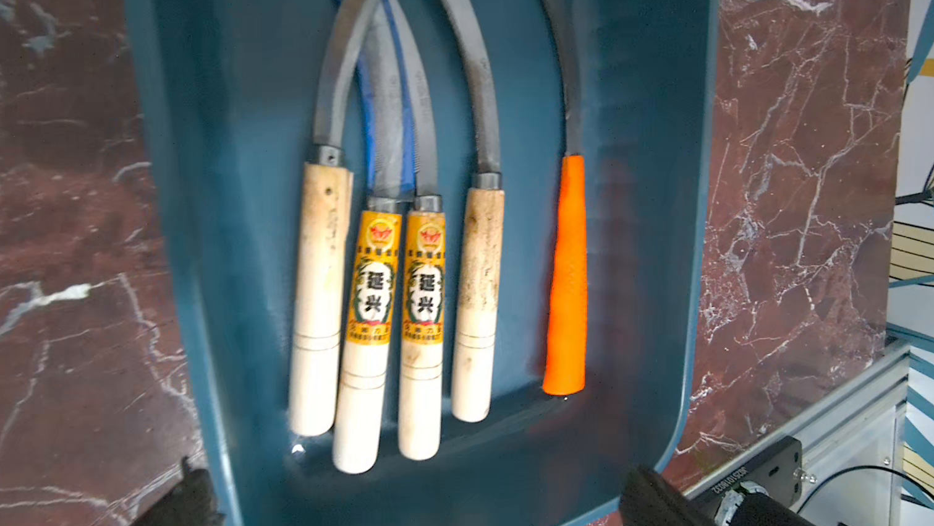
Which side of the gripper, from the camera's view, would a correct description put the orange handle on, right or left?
right
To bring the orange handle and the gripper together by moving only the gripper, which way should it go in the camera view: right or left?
right
